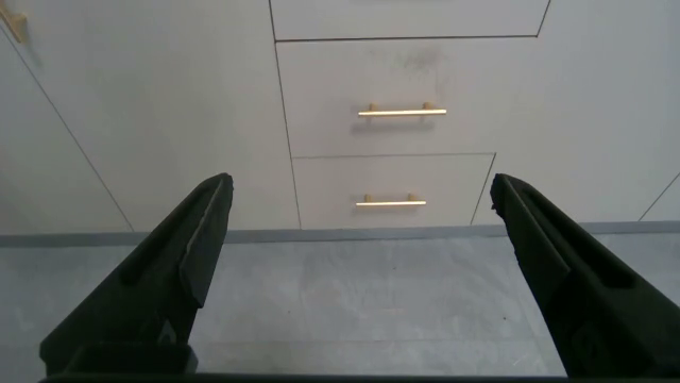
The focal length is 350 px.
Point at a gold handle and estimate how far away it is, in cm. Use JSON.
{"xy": [428, 111], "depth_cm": 54.8}
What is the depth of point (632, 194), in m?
0.73
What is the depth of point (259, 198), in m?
0.69
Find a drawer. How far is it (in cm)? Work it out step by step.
Location: (440, 179)
Edge pixels: (297, 194), (481, 189)
Size in pixels = √((481 − 297)² + (194 − 189)²) = 184 px
Actual size ≈ 36.5 cm
Depth = focal length × actual size ÷ size in pixels = 350 × 36.5 ÷ 184 = 69.4 cm
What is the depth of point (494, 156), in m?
0.64
